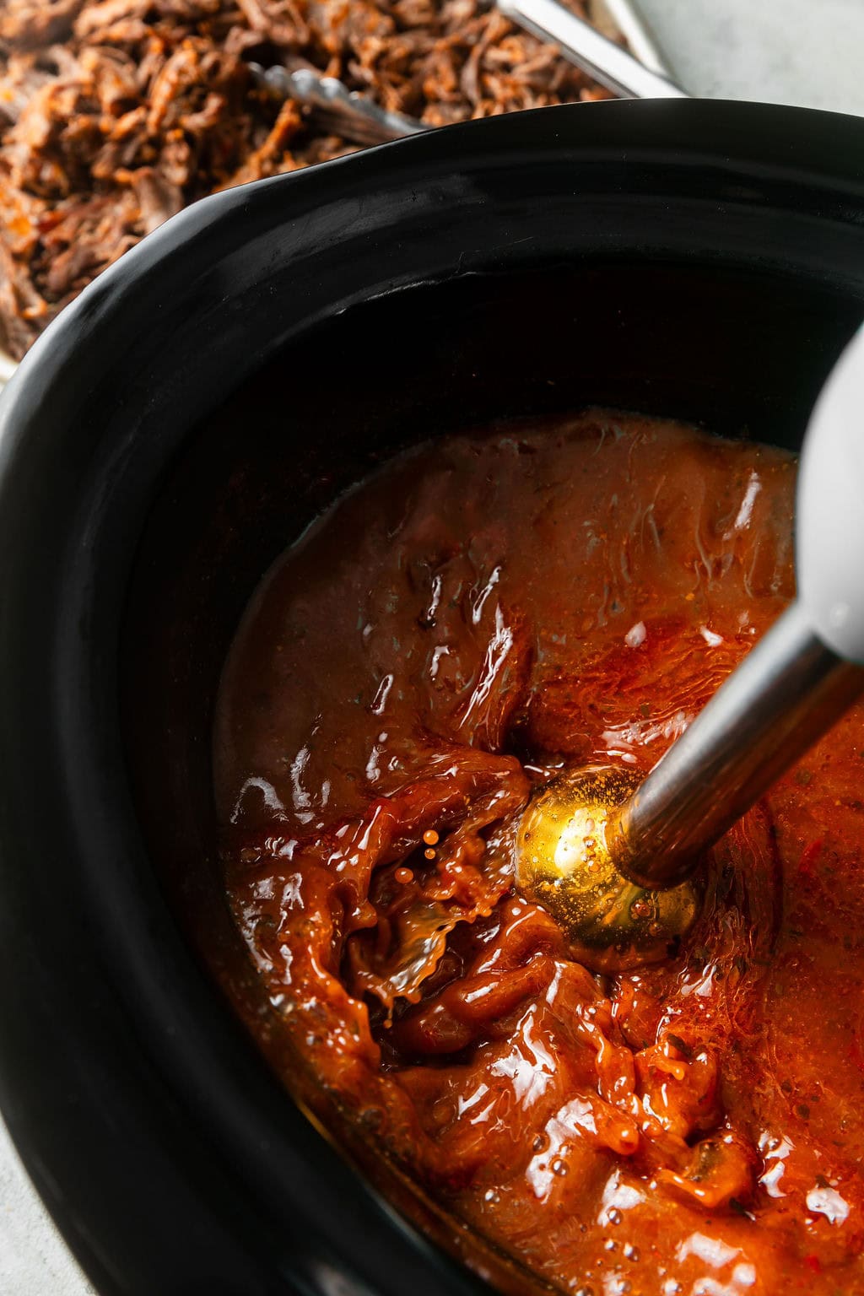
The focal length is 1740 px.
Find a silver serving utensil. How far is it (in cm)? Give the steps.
Location: (337, 105)
Edge pixels: (249, 65), (418, 133)
Size in pixels = √((418 - 249)² + (133 - 65)²) = 182 px
Real size ≈ 8.5 cm
Depth = focal length · real size / size in pixels = 1740 · 8.5 / 182 = 81.3 cm
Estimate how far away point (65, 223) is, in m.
0.796
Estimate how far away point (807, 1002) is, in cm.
53.7
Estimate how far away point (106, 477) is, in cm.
49.8
